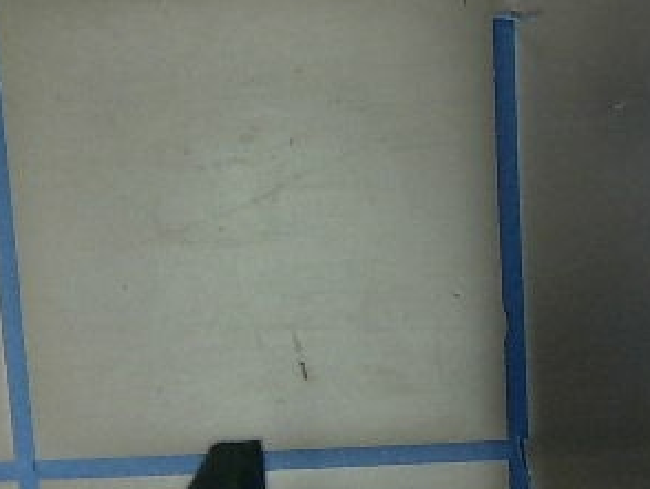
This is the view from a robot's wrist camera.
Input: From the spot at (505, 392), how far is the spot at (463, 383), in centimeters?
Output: 2 cm
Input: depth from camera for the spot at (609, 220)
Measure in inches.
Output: 18 in
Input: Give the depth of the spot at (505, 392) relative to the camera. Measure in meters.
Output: 0.49 m
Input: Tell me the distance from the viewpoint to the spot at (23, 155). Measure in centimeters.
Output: 50 cm
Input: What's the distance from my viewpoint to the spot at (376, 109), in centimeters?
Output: 47 cm
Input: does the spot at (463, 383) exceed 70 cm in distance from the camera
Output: No
